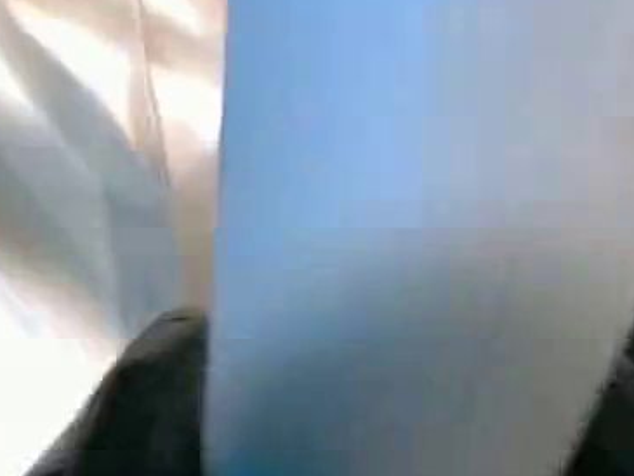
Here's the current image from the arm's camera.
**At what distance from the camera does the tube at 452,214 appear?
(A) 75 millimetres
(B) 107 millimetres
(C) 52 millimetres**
C

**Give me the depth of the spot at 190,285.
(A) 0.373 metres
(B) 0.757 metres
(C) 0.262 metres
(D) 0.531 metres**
C

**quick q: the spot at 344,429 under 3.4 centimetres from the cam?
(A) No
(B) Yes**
A

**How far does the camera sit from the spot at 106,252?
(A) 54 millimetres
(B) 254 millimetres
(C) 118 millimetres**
B

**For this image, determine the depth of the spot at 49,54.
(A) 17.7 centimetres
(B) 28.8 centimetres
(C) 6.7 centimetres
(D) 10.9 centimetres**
B

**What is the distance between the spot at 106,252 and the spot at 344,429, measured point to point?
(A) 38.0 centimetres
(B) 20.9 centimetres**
B

